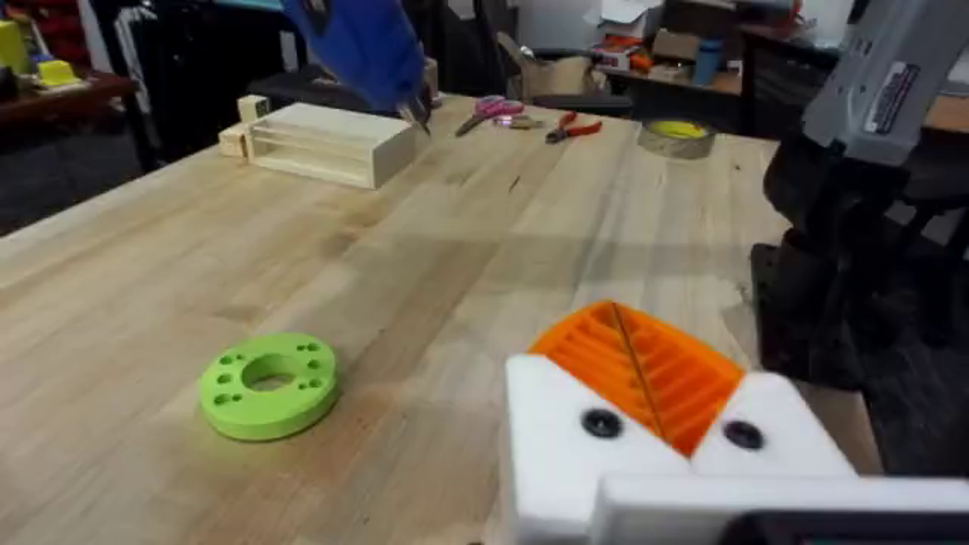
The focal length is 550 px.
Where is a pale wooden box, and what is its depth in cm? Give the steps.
Pixel: (352, 149)
Endpoints: (249, 127), (412, 160)
Size in pixels = sqrt((412 - 249)**2 + (160 - 127)**2) = 166 px
Actual size ~ 21.0 cm
Distance from the camera = focal length * actual size / size in pixels = 550 * 21.0 / 166 = 69.6 cm
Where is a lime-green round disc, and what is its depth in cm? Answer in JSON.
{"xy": [253, 415], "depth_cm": 33.8}
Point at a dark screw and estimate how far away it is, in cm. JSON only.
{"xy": [600, 421], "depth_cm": 11.7}
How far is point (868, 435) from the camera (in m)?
0.372
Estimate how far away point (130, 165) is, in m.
2.696
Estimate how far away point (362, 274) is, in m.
0.510
